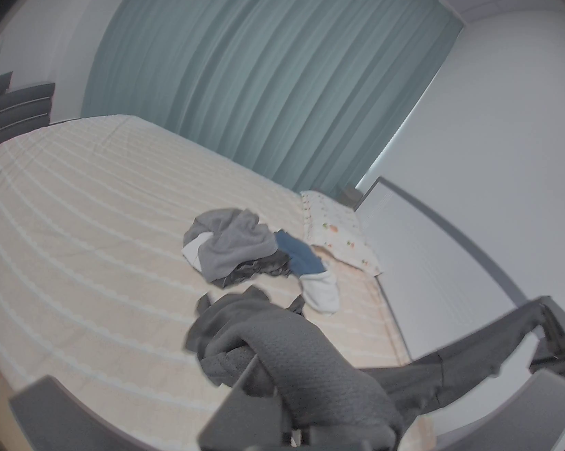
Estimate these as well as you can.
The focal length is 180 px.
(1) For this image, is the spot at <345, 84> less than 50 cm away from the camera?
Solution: no
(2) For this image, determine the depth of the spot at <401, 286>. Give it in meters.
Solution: around 0.647 m
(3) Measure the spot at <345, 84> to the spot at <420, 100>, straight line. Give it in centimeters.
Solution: around 68.7 cm
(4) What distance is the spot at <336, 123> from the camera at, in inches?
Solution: around 52.9 in
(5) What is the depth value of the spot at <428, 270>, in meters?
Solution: around 0.561 m
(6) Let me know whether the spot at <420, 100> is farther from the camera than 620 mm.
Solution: yes
